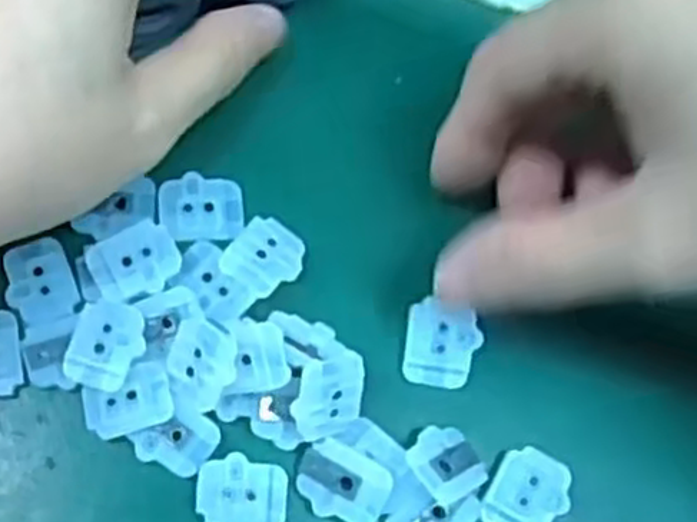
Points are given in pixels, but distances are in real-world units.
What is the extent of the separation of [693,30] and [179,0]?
0.403ft

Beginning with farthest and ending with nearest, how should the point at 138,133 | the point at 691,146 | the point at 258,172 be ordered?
the point at 258,172 → the point at 138,133 → the point at 691,146

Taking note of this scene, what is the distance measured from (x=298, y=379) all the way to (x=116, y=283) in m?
0.050

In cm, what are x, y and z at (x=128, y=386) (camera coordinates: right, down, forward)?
(-5.3, 3.0, 23.1)

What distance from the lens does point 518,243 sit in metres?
0.217

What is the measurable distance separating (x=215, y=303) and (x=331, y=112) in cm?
6.4

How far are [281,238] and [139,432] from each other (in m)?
0.061

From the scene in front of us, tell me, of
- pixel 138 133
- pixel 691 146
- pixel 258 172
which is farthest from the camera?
pixel 258 172

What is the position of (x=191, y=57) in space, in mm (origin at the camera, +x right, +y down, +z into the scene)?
(-37, -48, 233)

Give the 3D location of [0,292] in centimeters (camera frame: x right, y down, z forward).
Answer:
(-8.7, 0.7, 23.5)

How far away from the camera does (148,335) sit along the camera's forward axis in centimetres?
23.5

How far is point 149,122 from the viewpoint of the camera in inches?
8.70

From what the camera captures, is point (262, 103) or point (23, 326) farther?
point (262, 103)

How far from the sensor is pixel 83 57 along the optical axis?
20.1 centimetres

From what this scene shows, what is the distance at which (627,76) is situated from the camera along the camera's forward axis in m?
0.191

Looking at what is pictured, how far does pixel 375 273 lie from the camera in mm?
264

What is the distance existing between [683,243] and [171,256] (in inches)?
4.39

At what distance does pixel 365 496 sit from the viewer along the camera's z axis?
0.231 m

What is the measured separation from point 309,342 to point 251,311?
0.019 meters

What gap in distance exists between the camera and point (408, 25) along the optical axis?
281mm

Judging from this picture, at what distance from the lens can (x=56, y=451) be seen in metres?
0.230

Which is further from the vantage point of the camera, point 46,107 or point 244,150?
point 244,150

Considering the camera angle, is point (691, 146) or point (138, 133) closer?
point (691, 146)
